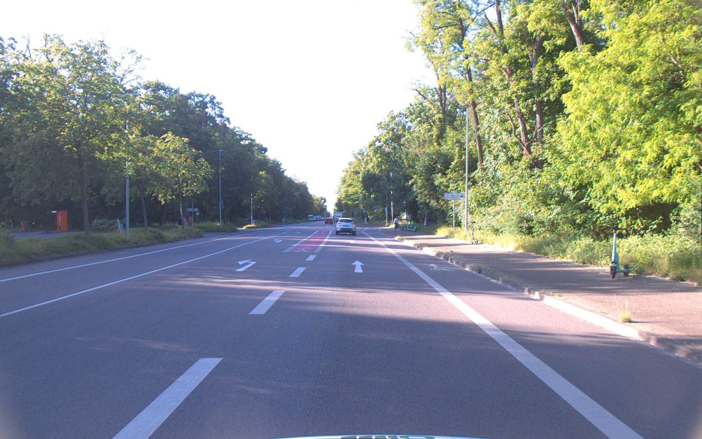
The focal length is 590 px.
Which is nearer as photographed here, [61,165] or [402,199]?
[61,165]

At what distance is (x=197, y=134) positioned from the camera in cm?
7263

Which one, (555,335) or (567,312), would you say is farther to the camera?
(567,312)

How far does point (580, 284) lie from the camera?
522 inches

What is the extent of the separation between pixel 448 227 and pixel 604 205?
27.6m

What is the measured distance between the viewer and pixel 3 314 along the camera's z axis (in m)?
9.26

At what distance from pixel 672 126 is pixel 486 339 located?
9938 mm

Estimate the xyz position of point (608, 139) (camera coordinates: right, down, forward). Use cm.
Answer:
(748, -217, 1754)

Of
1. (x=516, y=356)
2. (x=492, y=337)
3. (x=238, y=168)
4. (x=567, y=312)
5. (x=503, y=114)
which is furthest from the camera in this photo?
(x=238, y=168)

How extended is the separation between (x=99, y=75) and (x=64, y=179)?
18.4 feet

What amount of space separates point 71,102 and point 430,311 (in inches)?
965

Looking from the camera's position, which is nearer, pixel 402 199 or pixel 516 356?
pixel 516 356

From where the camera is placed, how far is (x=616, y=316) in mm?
9144

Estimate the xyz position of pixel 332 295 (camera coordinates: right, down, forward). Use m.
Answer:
(-0.47, 1.51, 11.73)

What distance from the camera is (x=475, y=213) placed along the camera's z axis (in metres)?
36.5

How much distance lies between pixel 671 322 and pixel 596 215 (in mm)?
13327

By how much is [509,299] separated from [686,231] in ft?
19.9

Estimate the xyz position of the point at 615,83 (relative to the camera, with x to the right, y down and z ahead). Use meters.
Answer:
(6.61, -3.22, 15.10)

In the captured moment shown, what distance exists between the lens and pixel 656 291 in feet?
38.4

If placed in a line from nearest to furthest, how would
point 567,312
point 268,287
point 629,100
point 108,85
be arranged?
point 567,312, point 268,287, point 629,100, point 108,85

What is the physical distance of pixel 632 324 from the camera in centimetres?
852

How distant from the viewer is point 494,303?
11.1 metres

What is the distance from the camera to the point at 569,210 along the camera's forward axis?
21771 mm
